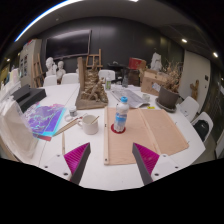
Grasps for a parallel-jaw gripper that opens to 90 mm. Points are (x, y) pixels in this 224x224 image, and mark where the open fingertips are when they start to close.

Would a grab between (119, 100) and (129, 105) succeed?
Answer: Yes

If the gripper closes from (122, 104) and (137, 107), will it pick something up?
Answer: No

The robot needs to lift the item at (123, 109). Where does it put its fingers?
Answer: [[116, 101], [131, 105]]

